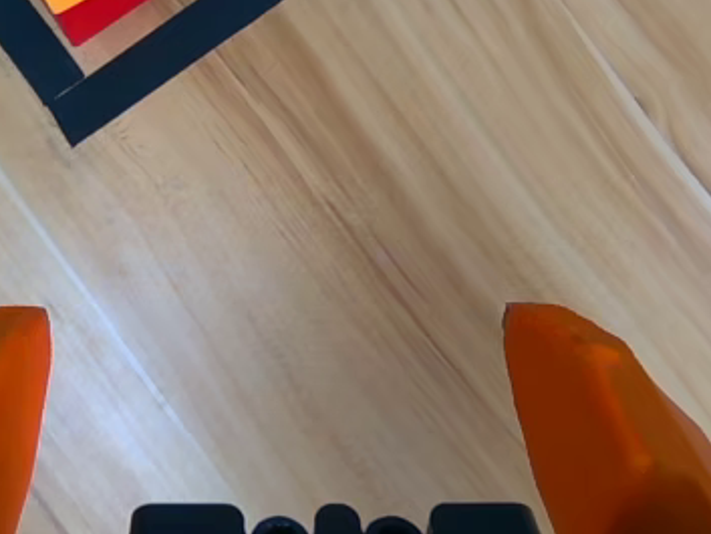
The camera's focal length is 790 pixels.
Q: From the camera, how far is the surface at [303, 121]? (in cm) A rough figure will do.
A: 31 centimetres
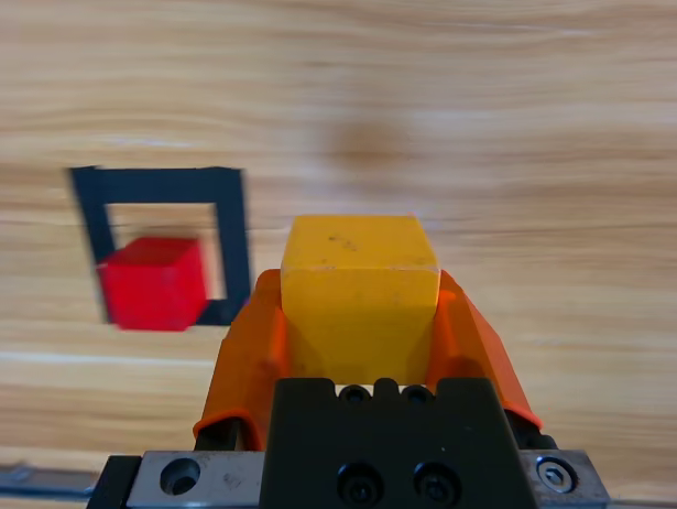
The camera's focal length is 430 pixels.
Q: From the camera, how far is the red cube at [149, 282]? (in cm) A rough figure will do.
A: 22 centimetres
